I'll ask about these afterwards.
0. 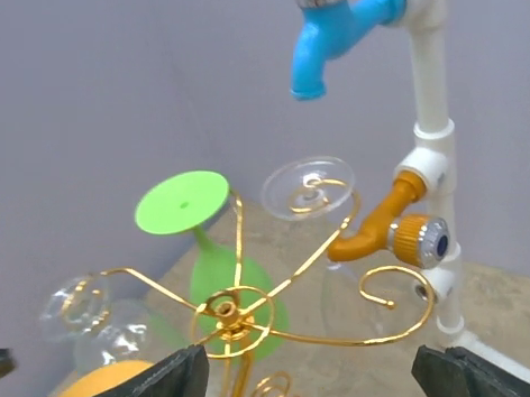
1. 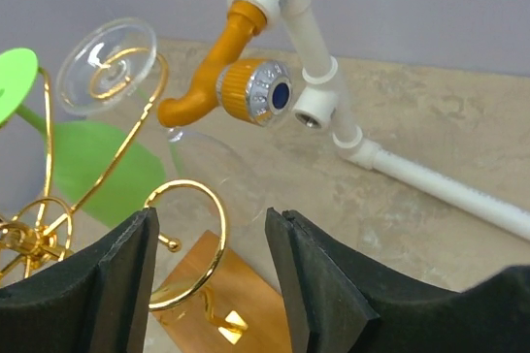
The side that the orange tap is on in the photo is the left.
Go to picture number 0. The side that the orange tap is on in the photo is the right.
